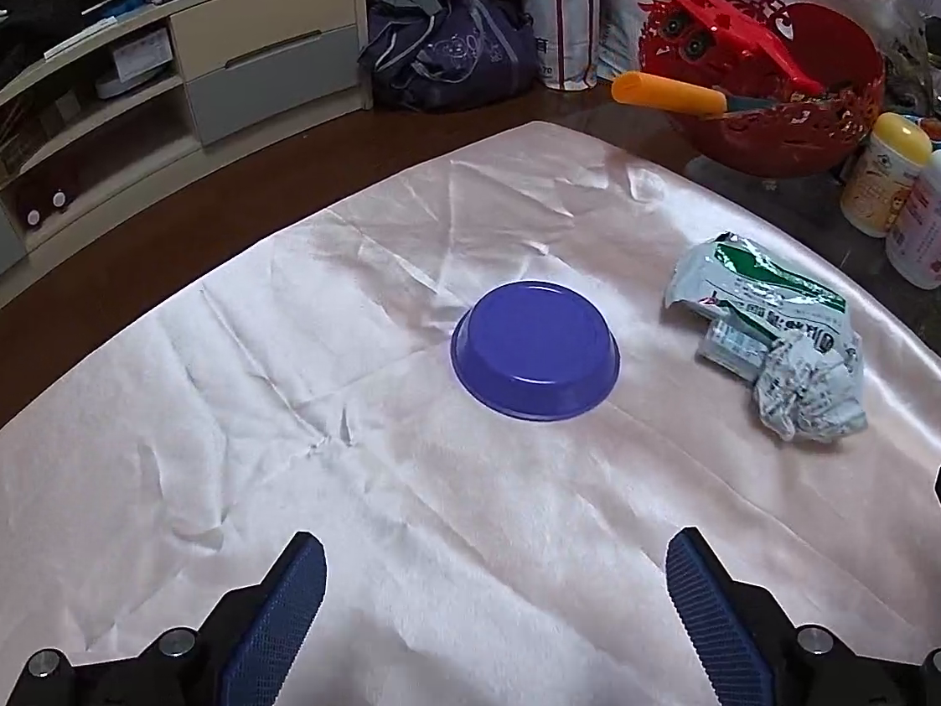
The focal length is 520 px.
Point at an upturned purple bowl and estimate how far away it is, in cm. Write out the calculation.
Location: (535, 350)
Edges: (450, 341), (620, 360)
Span in the image = √((620 − 450)² + (360 − 341)²) = 171 px
True span ≈ 7.7 cm
Distance from the camera = focal length × true span ÷ span in the image = 520 × 7.7 ÷ 171 = 23.4 cm
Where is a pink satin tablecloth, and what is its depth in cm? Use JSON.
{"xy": [181, 465], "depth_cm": 19.3}
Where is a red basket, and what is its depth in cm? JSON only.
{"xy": [794, 112], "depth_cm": 26.3}
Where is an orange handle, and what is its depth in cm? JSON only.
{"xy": [667, 90], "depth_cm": 26.6}
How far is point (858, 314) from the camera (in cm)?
24.1
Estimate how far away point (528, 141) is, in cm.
34.5
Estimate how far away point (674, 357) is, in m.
0.238
